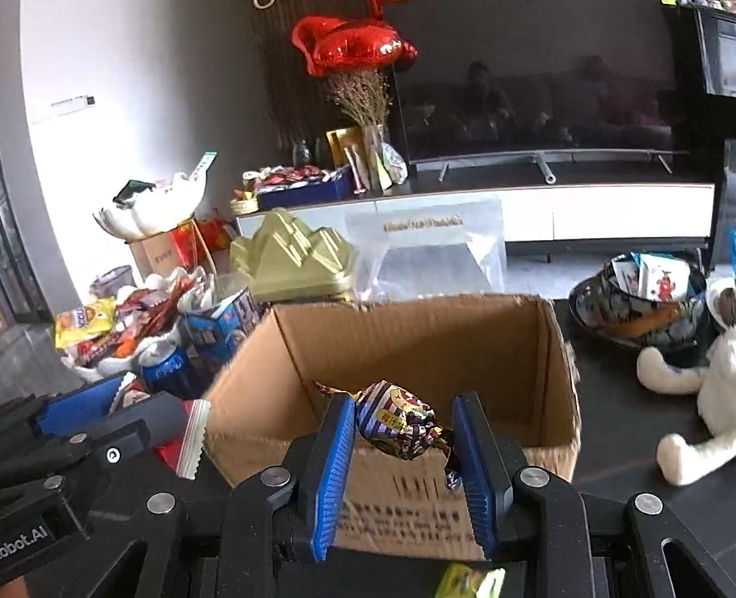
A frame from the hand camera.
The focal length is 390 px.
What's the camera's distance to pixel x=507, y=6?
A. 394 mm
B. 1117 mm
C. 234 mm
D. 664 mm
B
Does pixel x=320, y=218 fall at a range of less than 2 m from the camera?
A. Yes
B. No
A
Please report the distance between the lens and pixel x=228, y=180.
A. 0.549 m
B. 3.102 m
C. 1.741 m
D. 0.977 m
B
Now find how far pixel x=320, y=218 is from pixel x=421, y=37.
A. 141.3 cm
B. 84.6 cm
B
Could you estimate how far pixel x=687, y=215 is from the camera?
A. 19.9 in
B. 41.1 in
B
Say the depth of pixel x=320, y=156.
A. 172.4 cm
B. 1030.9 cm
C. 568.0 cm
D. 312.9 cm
A
